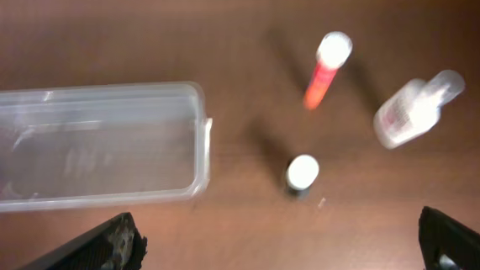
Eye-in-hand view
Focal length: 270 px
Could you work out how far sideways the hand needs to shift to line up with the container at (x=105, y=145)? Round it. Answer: left by 24 centimeters
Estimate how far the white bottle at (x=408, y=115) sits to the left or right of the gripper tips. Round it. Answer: right by 17 centimeters
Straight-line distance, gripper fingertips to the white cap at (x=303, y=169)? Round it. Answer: 21 centimeters
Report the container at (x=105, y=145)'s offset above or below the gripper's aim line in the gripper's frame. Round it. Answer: down by 12 centimeters
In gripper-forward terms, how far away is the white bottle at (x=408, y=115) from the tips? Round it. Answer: 24 centimeters
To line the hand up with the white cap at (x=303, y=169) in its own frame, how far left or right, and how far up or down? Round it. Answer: right by 4 centimeters / down by 9 centimeters
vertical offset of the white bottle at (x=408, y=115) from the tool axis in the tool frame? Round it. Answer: down by 5 centimeters
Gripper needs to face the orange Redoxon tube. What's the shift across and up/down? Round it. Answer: right by 8 centimeters / up by 3 centimeters
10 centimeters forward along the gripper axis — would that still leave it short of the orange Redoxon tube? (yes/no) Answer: yes
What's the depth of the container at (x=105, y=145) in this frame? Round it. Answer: 41 centimeters
